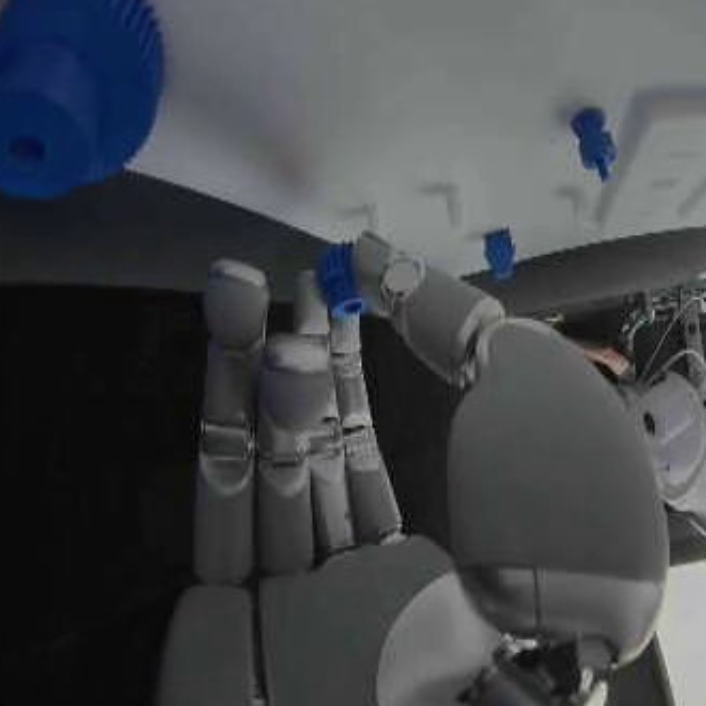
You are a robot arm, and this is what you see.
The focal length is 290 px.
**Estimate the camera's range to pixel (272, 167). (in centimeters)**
10.5cm.

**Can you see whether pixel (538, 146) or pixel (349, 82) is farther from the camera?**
Pixel (538, 146).

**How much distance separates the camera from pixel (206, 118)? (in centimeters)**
7.6cm.

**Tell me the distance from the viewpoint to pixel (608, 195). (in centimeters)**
11.4cm.

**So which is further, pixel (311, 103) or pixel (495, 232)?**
Pixel (495, 232).

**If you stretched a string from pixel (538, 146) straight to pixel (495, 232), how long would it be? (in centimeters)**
8.2cm.

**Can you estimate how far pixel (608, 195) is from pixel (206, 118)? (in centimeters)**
19.6cm.

